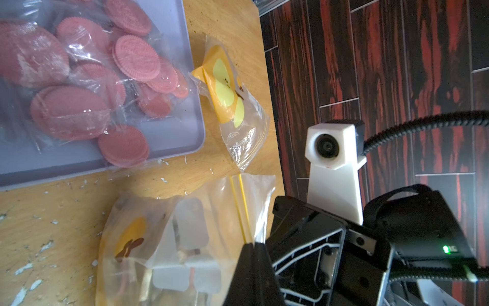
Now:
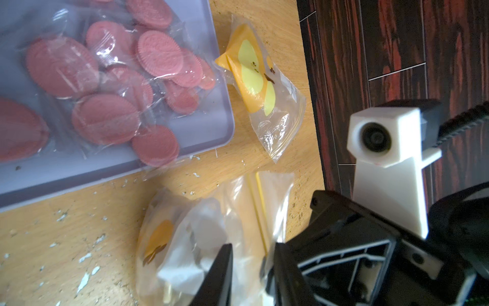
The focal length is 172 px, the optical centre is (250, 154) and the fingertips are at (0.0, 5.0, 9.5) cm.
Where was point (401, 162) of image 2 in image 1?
[345, 165]
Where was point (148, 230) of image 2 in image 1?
[115, 231]
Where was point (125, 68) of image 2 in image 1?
[99, 65]
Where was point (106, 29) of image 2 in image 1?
[82, 25]
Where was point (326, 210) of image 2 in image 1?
[290, 211]
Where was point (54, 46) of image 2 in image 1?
[21, 31]
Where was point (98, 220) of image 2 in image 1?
[46, 224]
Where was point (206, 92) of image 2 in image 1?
[179, 100]
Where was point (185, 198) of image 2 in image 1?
[157, 199]
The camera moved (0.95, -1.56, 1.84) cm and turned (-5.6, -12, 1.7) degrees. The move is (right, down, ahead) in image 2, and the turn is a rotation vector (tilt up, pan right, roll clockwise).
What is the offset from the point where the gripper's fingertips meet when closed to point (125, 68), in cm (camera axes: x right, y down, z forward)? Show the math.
In image 1: (99, 65)
Lens distortion: small
Corrected for the turn = (99, 65) rotated by (5.6, 12, -1.7) degrees = (146, 61)
Parallax in x = 146 - 125 = 21 px
Pixels from centre = 146 - 250 = -104 px
Depth = (focal length * move right - pixels from centre * move ahead) / parallax = (172 * 0.95 - (-104) * 1.84) / 21 = (163.4 - (-191.36)) / 21 = 354.76 / 21 = 16.9 cm
Right of the camera: about -12.3 cm
Down from the camera: about -8.0 cm
Offset = (right, down, depth) - fingertips = (-12.3, -8.0, 16.9) - (0.0, 5.0, 9.5) = (-12.3, -13.0, 7.4) cm
If I closed now, would that point be between the fingertips? no
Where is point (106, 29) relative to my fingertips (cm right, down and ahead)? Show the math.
In image 1: (82, 25)
Lens distortion: small
Corrected for the turn = (82, 25) rotated by (5.6, 12, -1.7) degrees = (129, 25)
Parallax in x = 129 - 106 = 23 px
Pixels from centre = 129 - 250 = -121 px
Depth = (focal length * move right - pixels from centre * move ahead) / parallax = (172 * 0.95 - (-121) * 1.84) / 23 = (163.4 - (-222.64)) / 23 = 386.04 / 23 = 16.8 cm
Right of the camera: about -14.1 cm
Down from the camera: about -11.5 cm
Offset = (right, down, depth) - fingertips = (-14.1, -11.5, 16.8) - (0.0, 5.0, 9.5) = (-14.1, -16.5, 7.3) cm
If I closed now, would that point be between the fingertips? no
